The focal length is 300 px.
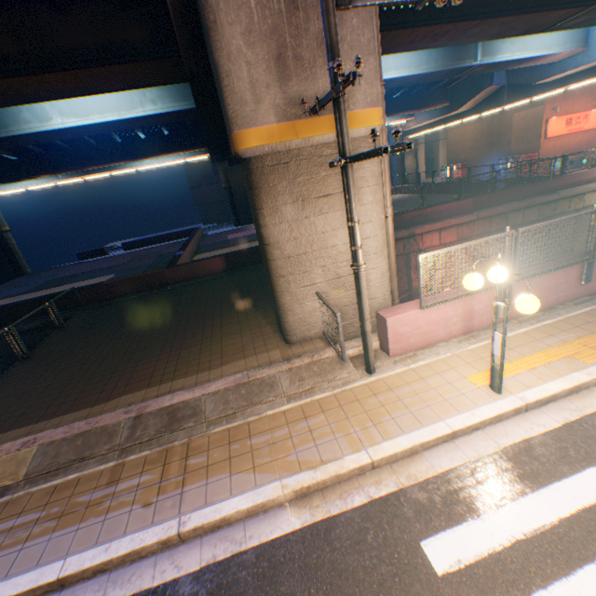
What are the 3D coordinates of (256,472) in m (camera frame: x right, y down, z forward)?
(-0.64, 2.70, 4.61)

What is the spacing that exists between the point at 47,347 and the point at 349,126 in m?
12.2

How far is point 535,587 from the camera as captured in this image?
119 inches

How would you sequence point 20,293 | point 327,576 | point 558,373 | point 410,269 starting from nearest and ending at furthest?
point 327,576
point 558,373
point 410,269
point 20,293

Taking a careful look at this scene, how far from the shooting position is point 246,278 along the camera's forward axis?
14.1m

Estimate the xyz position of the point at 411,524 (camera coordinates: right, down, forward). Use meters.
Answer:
(1.42, 2.85, 3.75)

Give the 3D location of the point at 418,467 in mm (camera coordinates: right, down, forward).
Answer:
(1786, 2504, 4414)

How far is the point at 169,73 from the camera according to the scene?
937 cm

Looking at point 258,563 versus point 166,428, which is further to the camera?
point 166,428

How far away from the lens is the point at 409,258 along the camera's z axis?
59.3ft

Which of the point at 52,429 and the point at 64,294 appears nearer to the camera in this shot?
the point at 52,429

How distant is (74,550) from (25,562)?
2.11ft

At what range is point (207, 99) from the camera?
385 inches

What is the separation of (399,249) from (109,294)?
15.9 metres

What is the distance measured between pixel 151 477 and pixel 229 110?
672 cm

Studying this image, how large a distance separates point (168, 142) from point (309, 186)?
21.8 m

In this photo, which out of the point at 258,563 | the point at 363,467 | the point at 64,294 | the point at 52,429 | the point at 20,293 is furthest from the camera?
the point at 20,293

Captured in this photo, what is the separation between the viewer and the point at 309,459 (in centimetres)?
464

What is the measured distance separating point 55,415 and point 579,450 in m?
9.76

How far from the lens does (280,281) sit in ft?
23.2

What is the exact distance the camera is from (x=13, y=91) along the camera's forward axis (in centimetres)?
855

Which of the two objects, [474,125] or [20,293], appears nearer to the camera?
[20,293]

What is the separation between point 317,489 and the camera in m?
4.35
